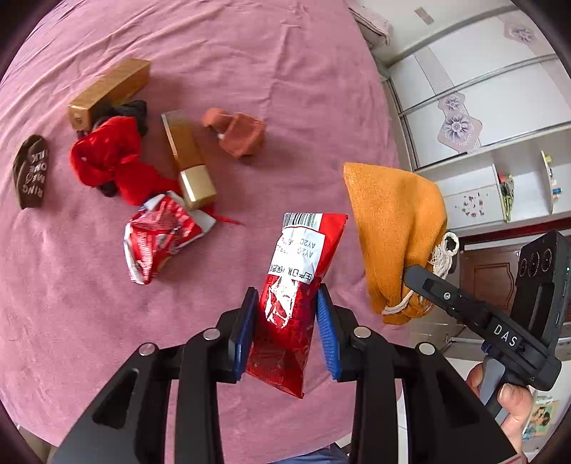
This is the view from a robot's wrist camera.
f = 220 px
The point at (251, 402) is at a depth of 20.9 cm.
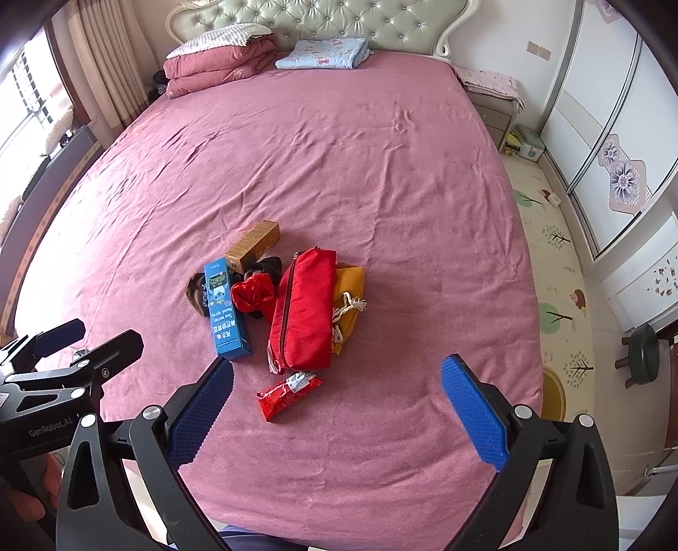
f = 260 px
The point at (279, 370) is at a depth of 36.8 cm.
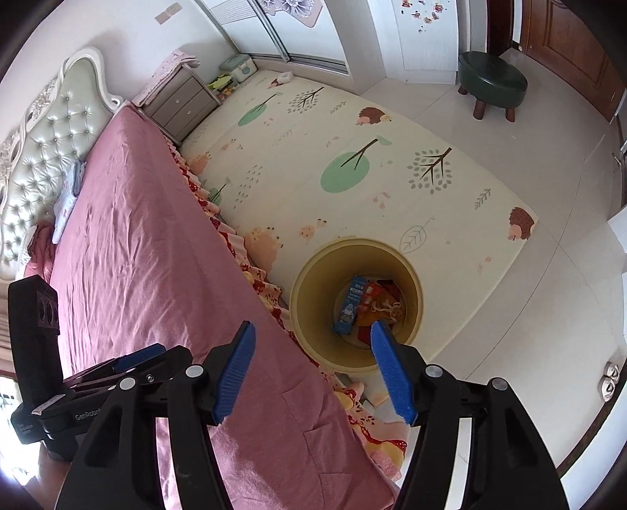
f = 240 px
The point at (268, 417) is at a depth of 27.1 cm.
